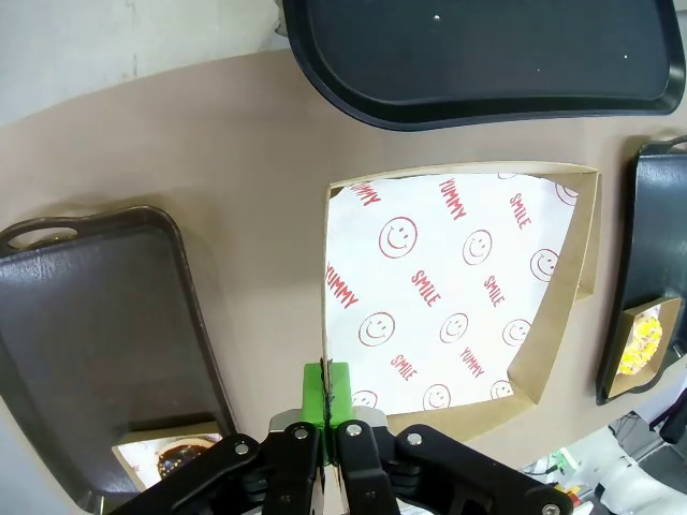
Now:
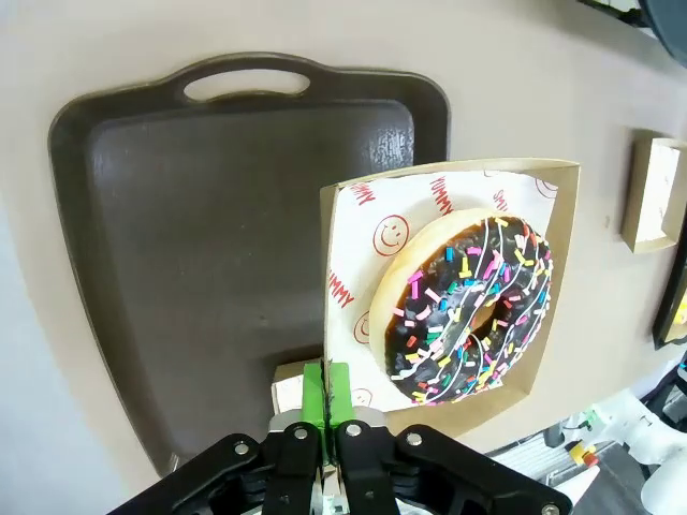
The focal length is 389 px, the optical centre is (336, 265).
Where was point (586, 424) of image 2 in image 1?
[557, 468]
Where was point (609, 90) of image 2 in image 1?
[436, 137]
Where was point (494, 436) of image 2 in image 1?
hidden
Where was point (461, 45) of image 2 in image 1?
[205, 155]
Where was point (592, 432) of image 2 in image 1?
[565, 476]
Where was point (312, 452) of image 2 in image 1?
on the gripper
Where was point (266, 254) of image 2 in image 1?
[91, 358]
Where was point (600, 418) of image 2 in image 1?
[569, 463]
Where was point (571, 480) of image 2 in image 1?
out of view
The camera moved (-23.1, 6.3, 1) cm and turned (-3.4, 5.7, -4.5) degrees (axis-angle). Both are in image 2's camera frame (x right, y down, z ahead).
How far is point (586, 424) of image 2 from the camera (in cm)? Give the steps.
Same point in image 1: (557, 468)
Lens distortion: too large to triangulate
Depth ~ 77.8 cm
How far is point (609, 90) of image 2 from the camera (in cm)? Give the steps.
Same point in image 1: (436, 137)
Lens distortion: too large to triangulate
Depth ~ 32.1 cm
